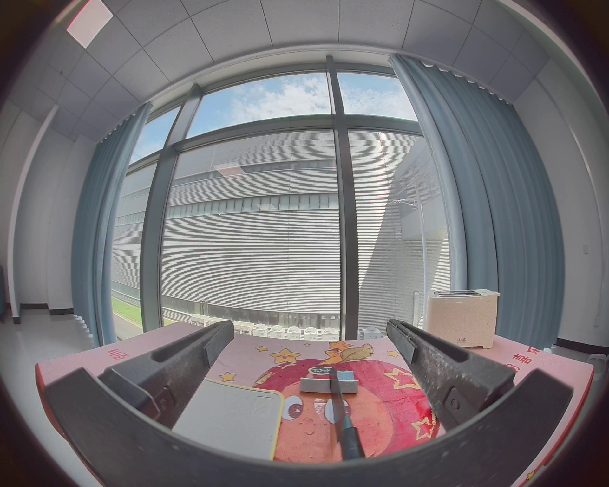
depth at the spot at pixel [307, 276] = 0.900 meters
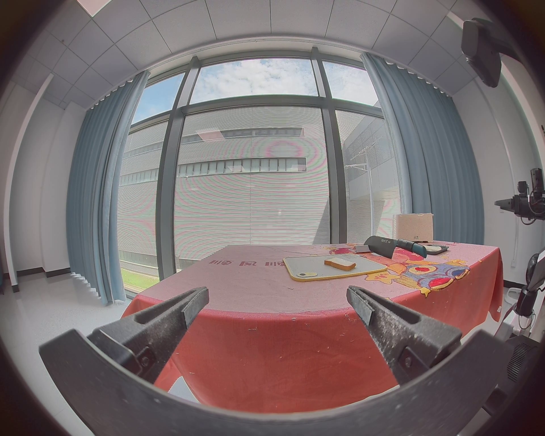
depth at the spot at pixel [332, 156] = 1.079 meters
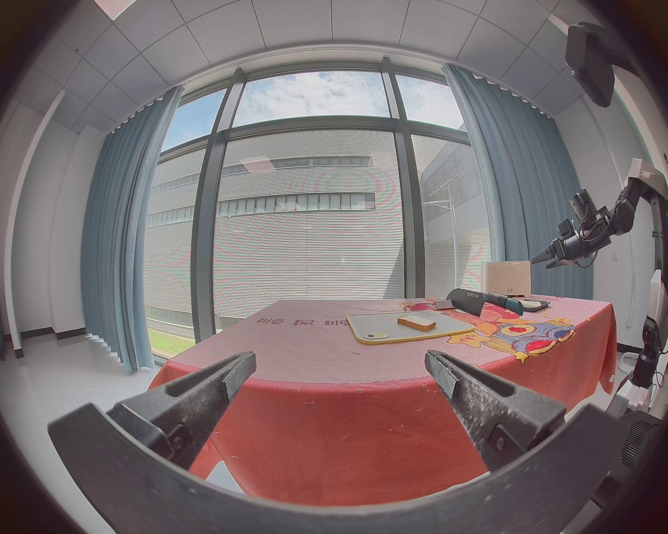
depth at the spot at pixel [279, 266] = 1.178 meters
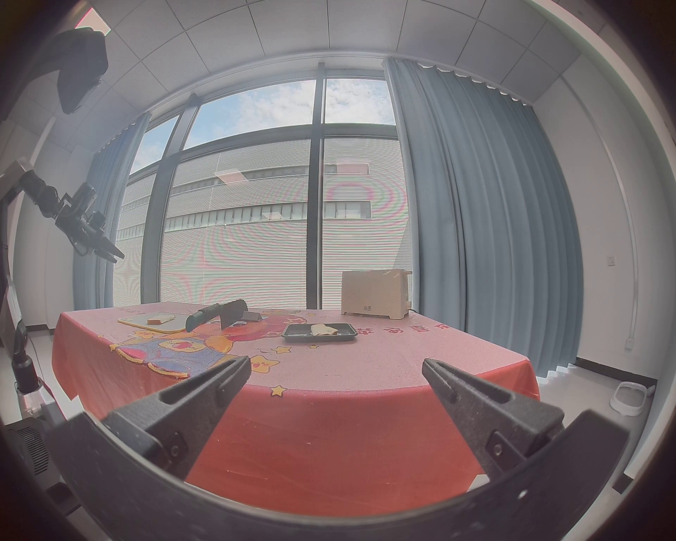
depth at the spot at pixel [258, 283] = 1.142 meters
